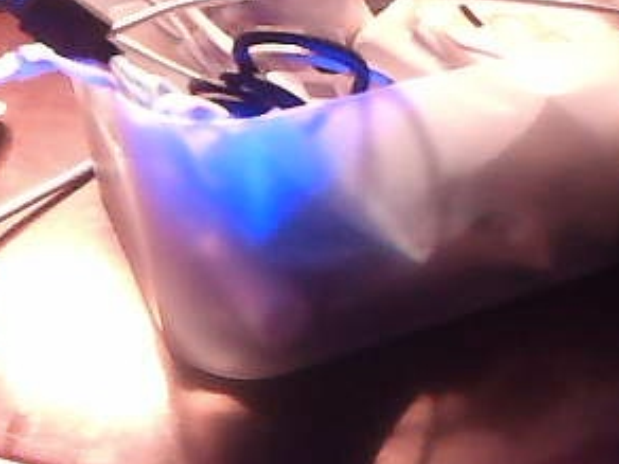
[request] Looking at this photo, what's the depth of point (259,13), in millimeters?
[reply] 333 millimeters
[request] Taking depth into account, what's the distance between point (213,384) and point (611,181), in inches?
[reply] 5.2 inches
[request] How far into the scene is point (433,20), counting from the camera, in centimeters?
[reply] 28.9 centimeters
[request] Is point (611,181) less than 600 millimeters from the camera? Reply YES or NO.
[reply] YES
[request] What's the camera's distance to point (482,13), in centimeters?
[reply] 29.0 centimeters
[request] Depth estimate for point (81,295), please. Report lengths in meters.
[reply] 0.312 meters
